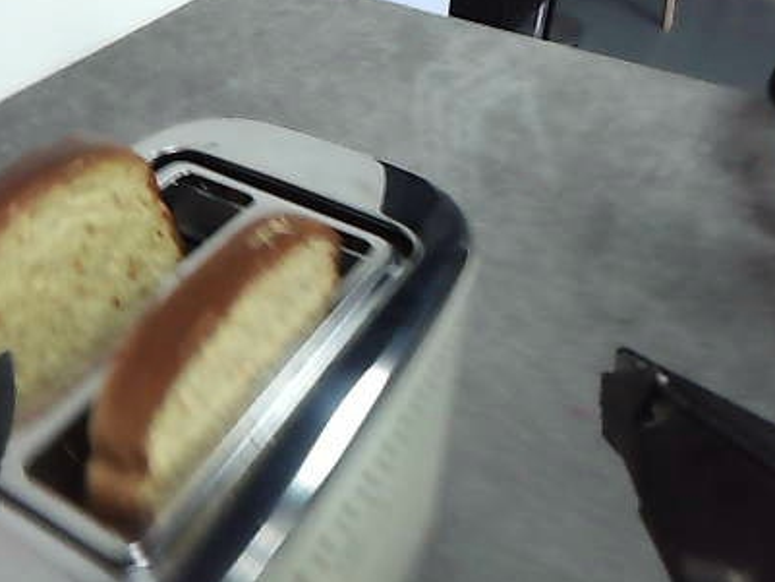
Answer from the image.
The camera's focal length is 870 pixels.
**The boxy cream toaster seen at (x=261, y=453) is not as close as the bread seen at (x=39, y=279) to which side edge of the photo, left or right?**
left

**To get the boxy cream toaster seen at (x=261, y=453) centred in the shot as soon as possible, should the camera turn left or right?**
left

